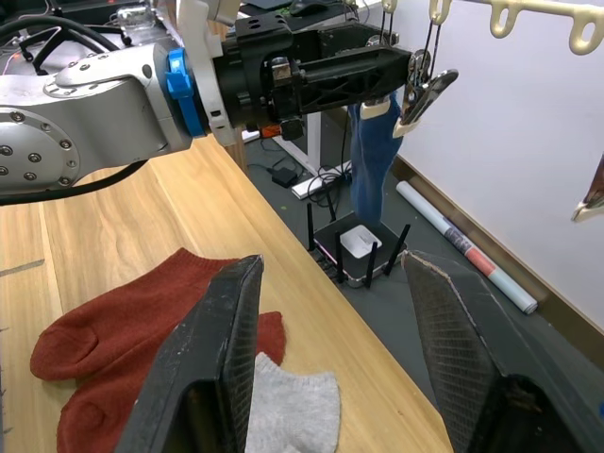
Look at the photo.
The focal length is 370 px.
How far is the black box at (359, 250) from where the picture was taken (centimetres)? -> Roughly 110.0 cm
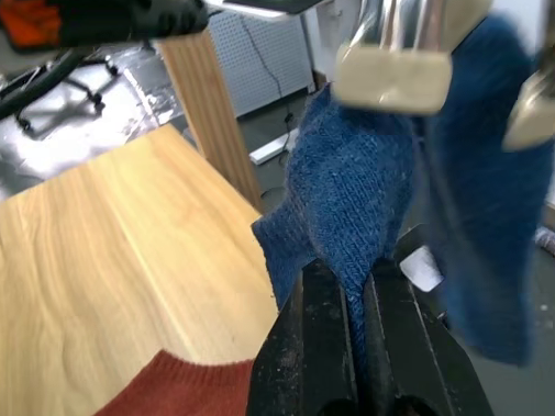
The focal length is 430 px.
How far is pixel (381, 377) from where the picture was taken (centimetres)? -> Roughly 6.2 cm
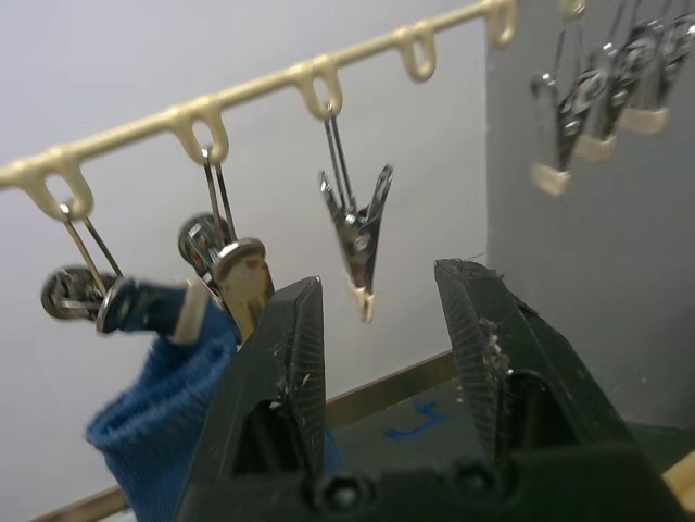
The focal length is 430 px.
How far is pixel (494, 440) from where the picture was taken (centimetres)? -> Roughly 6.8 cm
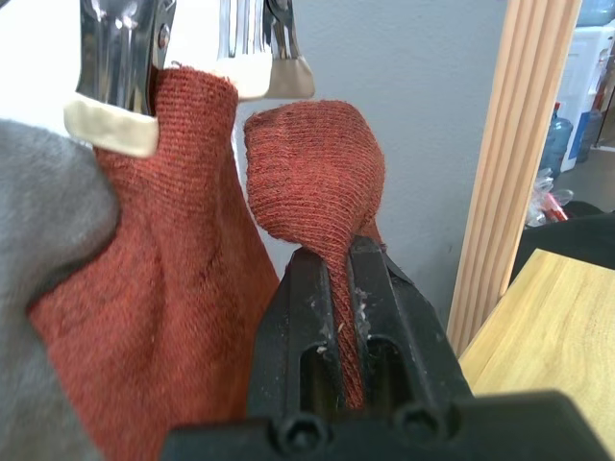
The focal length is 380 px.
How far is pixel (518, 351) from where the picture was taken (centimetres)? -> Roughly 30.1 cm
